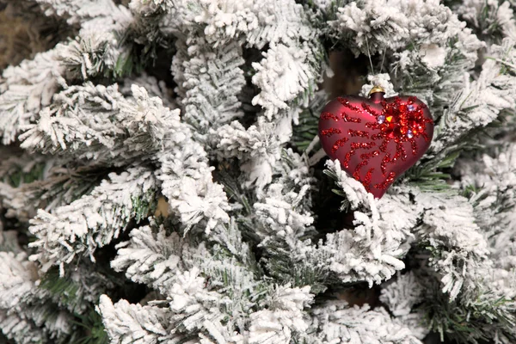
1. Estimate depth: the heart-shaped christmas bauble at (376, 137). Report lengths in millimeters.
~590 millimeters.
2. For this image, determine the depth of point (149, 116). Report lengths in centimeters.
~56.4 centimeters.
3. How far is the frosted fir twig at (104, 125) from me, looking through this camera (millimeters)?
~592 millimeters.
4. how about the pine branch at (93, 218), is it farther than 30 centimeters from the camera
Yes.
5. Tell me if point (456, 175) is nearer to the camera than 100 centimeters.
Yes.
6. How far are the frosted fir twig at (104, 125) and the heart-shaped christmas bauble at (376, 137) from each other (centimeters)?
~19.4 centimeters.
